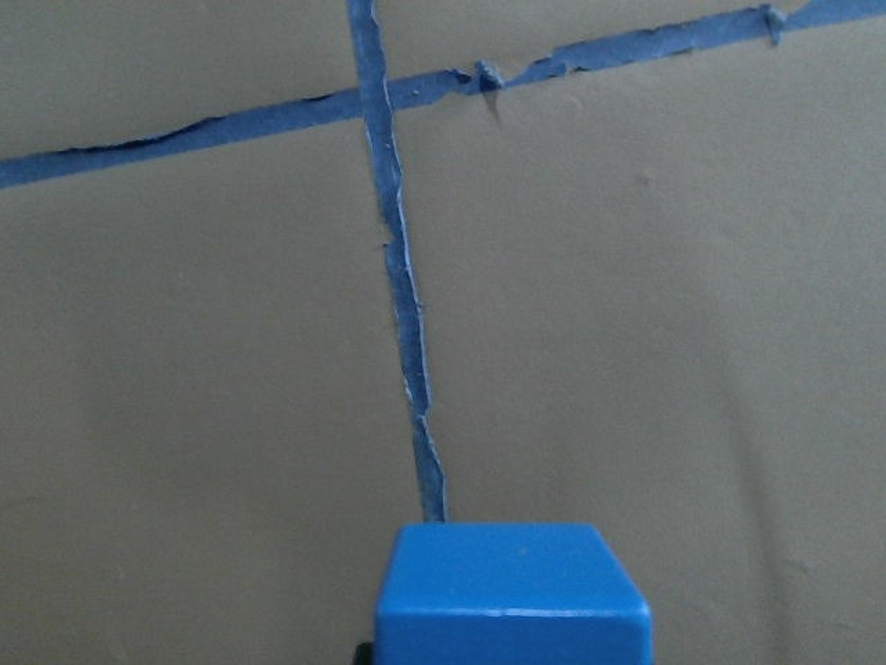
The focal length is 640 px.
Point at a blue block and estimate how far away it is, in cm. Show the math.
Pixel: (475, 595)
Endpoints: (381, 594), (638, 594)
Apparent size = 638 - 381 = 257 px
Physical size ≈ 4.2 cm
Depth = focal length * physical size / apparent size = 640 * 4.2 / 257 = 10.5 cm
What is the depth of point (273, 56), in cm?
21.3
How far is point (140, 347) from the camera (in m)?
0.217
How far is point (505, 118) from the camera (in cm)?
20.4
